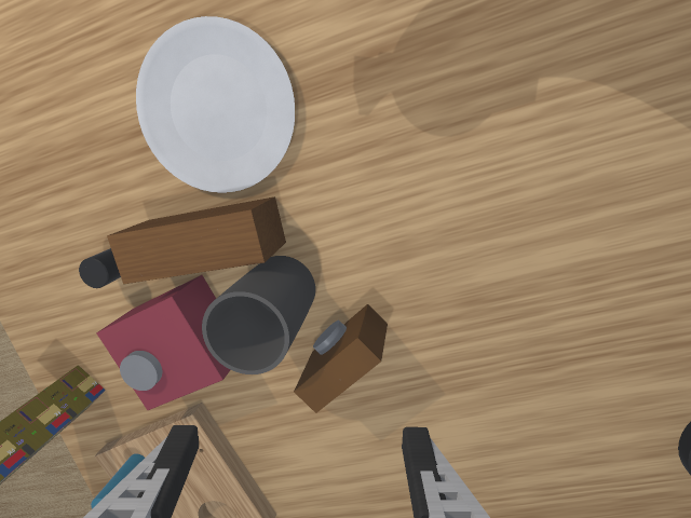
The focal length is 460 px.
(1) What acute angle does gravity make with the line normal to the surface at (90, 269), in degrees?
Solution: Approx. 0°
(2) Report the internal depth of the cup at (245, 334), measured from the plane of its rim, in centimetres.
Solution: Approx. 9.7 cm
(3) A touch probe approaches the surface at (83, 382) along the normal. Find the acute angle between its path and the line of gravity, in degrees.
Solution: Approx. 90°
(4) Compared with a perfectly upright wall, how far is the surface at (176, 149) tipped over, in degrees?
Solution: Approx. 71°
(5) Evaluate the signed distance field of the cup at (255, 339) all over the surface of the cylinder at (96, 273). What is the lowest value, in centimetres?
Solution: Approx. 11.7 cm
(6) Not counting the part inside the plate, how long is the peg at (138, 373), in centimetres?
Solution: Approx. 0.9 cm
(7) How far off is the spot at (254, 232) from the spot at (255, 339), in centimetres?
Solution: Approx. 9.6 cm
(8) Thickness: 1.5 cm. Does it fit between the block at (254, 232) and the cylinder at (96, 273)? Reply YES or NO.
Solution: YES
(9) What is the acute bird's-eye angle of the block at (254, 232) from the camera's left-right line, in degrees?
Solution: Approx. 11°
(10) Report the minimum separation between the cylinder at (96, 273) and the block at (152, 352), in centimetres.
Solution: Approx. 3.3 cm
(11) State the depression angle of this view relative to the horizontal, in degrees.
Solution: Approx. 71°
